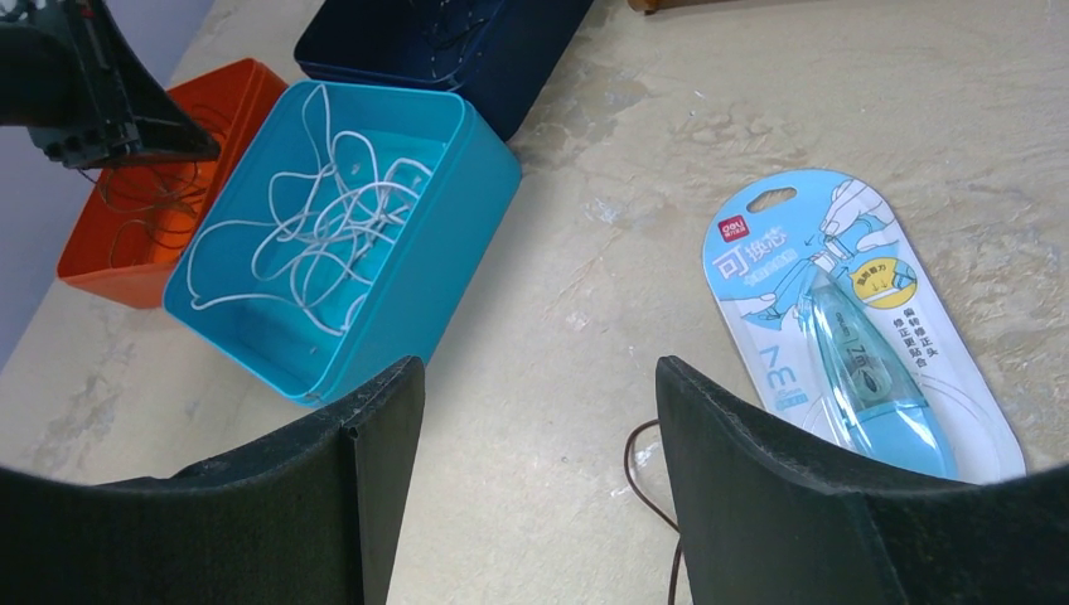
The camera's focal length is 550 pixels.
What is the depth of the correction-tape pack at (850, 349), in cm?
20.9
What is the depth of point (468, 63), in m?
0.305
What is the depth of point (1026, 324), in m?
0.196
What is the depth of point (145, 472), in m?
0.391
